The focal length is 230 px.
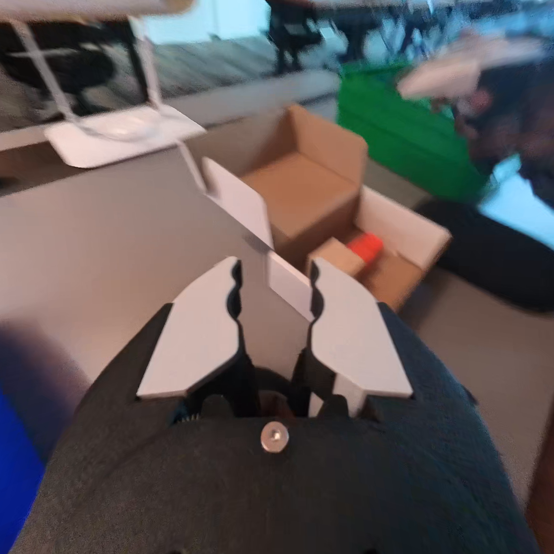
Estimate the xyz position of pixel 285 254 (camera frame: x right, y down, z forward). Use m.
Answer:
(0.008, -0.022, 0.226)

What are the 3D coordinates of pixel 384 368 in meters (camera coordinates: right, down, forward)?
(0.031, 0.026, 0.067)

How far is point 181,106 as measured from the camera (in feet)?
1.653

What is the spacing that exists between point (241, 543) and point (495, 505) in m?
0.047

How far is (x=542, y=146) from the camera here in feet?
0.735

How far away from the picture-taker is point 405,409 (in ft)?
0.190

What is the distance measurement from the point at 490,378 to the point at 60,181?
0.555m

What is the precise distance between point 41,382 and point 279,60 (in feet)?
9.298

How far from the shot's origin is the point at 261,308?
23.2 centimetres

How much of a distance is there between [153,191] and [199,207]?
0.075 meters

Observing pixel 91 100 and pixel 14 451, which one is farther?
pixel 91 100

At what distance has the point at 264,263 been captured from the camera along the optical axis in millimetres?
265

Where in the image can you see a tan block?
[336, 260]

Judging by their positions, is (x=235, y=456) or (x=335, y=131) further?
(x=335, y=131)

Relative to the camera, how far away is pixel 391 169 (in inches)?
15.99

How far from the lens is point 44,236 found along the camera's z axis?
0.265 meters

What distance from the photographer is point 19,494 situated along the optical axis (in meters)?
0.129

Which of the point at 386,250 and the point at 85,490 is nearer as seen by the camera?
the point at 85,490

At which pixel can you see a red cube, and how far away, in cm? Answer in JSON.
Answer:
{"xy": [366, 247], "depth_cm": 25.7}
